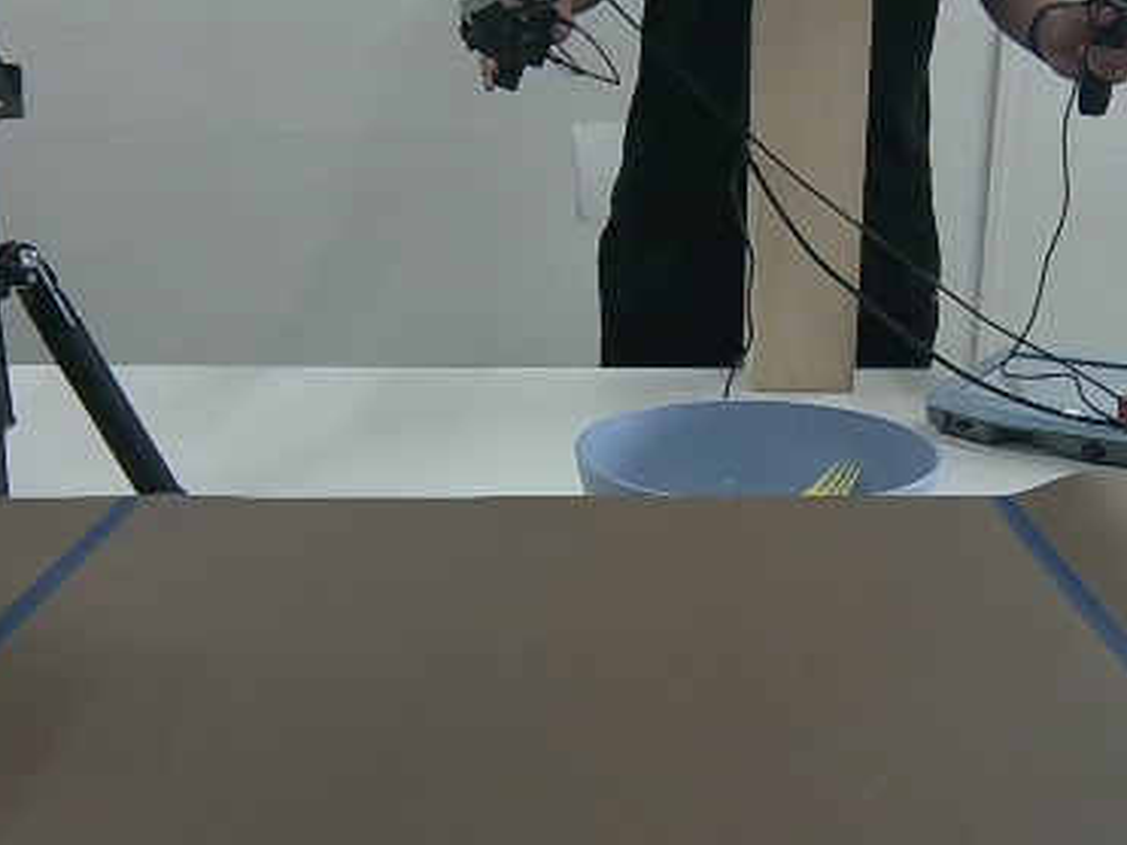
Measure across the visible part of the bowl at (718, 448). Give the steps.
Physical span: about 19.4 cm
Edge pixels: (578, 446), (934, 446)
Span in pixels = 934 - 578 = 356 px
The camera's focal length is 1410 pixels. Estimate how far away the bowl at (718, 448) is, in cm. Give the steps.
Depth = focal length * physical span / span in pixels = 1410 * 19.4 / 356 = 76.8 cm
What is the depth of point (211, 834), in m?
0.378
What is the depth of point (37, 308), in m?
0.791
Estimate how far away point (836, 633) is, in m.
0.515
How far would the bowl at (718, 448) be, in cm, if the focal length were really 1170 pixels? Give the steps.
Depth = focal length * physical span / span in pixels = 1170 * 19.4 / 356 = 63.8 cm
